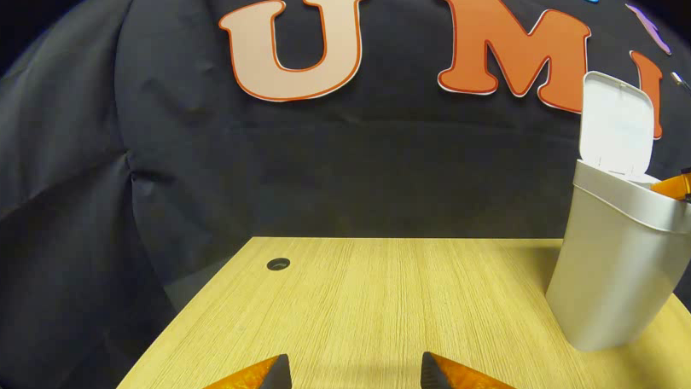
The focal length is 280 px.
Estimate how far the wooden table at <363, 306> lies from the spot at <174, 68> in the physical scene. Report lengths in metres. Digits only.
0.663

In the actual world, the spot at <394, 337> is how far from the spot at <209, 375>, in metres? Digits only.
0.266

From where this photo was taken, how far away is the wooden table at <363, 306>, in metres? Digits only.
0.390

